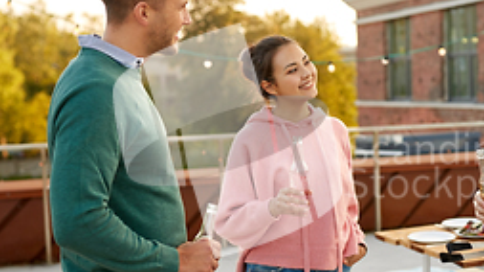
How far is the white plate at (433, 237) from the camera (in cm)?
375.8
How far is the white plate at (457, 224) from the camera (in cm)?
414.5
